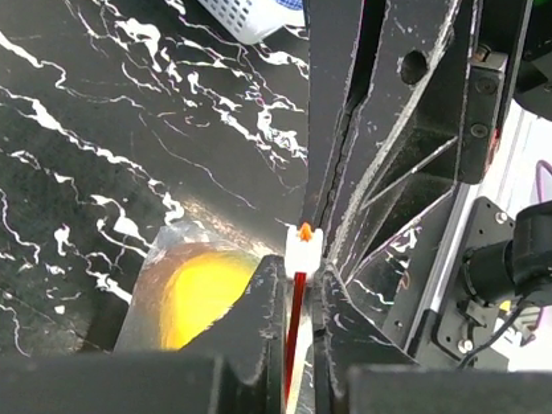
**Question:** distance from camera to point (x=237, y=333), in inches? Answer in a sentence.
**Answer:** The camera sees point (x=237, y=333) at a depth of 3.6 in.

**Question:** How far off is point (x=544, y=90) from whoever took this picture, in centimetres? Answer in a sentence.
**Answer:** The range from the camera to point (x=544, y=90) is 23.3 cm.

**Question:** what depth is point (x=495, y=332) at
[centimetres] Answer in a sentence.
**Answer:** From the viewpoint of this photo, point (x=495, y=332) is 53.4 cm away.

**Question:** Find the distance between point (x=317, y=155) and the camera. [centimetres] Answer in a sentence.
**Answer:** The distance between the lens and point (x=317, y=155) is 15.9 cm.

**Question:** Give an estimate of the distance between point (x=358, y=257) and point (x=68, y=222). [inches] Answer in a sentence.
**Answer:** distance from point (x=358, y=257) to point (x=68, y=222) is roughly 12.1 in

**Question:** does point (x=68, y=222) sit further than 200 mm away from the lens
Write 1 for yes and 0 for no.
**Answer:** 1

